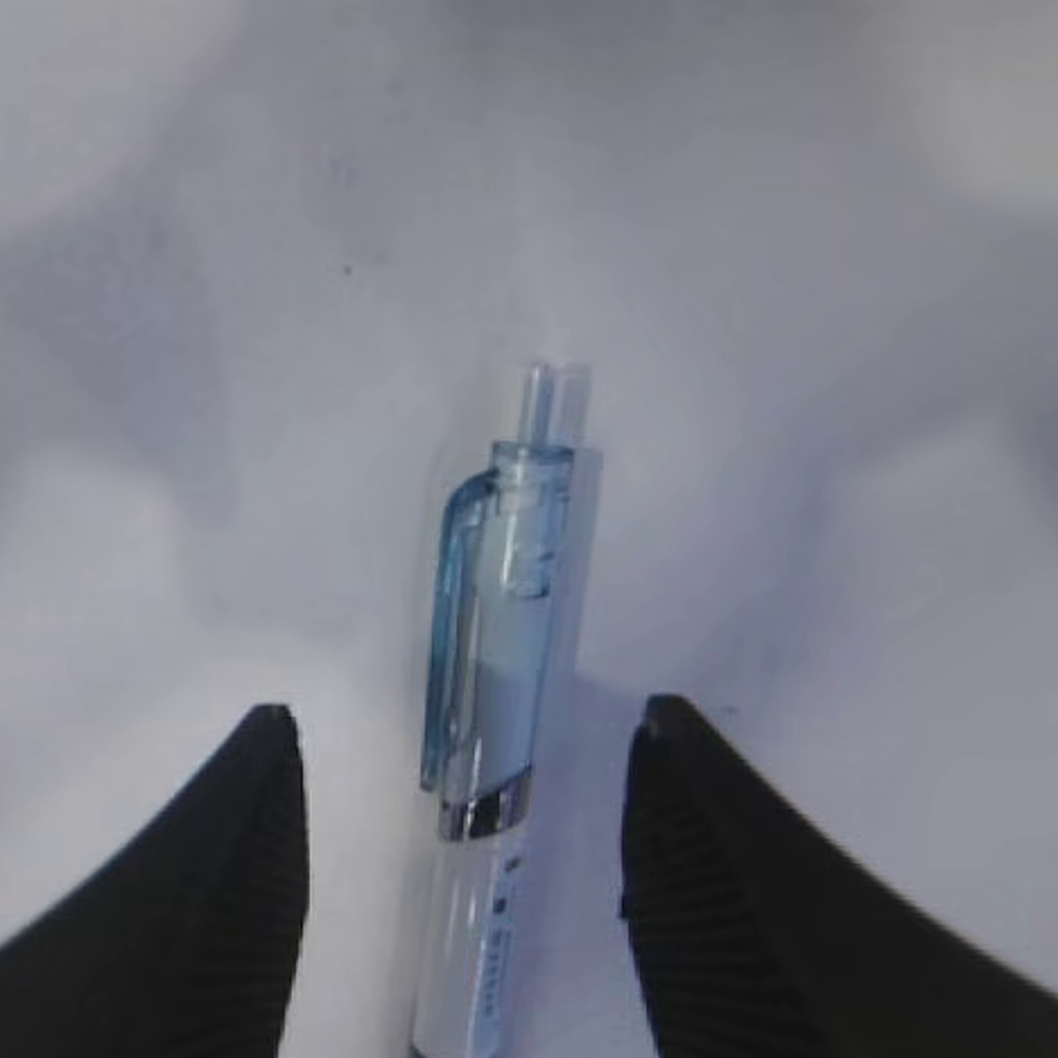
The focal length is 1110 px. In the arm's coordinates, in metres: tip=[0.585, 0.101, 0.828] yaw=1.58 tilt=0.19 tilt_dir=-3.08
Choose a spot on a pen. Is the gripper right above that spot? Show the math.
Pen: pixel (493, 772)
Going straight down, the gripper lands at: (455, 653)
Gap right in the image: about 0.005 m
Gap up in the image: about -0.016 m
Image right, in the arm's axes = (cos(yaw), sin(yaw)) = (cos(1.58), sin(1.58)) = (-0.009, 1.000)
Image up, in the arm's axes = (-sin(yaw), cos(yaw)) = (-1.000, -0.009)
Move = gap right * image right + gap up * image up = 0.005 * (-0.009, 1.000) + (-0.016) * (-1.000, -0.009) = (0.016, 0.005) m
Goal = tip + move = (0.585, 0.101) + (0.016, 0.005) = (0.601, 0.106) m
Distance to move = sqrt(0.016^2 + 0.005^2) = 0.017 m
Lined up (within 0.02 m)? 0.017 < 0.02, so yes
